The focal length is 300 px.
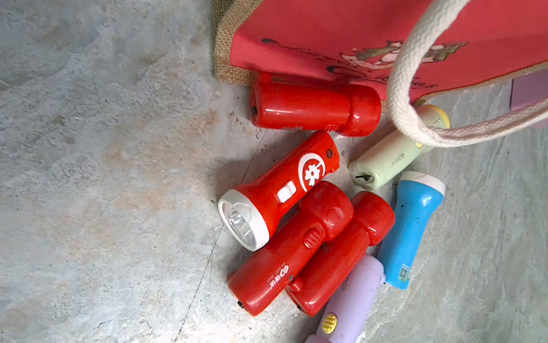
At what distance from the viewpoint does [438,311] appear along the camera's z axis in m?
0.378

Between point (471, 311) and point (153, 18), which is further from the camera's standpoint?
point (471, 311)

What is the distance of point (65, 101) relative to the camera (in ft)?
0.669

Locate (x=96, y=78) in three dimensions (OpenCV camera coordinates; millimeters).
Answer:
(-124, -60, 213)

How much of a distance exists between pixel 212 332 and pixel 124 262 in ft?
0.289

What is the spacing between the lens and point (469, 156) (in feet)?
1.396

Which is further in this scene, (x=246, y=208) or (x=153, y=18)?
(x=153, y=18)

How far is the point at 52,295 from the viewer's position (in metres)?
0.194

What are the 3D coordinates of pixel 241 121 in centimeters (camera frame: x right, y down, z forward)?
(-2.9, -4.0, 26.3)

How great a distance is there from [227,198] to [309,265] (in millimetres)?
96

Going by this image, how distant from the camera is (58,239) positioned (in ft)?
0.647

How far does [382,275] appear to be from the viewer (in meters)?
0.291

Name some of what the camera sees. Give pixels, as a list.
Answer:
- white rope handle (433, 35)

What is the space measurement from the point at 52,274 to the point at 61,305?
20mm

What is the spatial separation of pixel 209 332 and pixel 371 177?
0.198m

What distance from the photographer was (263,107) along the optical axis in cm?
24.1

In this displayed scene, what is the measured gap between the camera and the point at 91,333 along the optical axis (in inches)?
7.95

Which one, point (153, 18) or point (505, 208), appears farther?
point (505, 208)
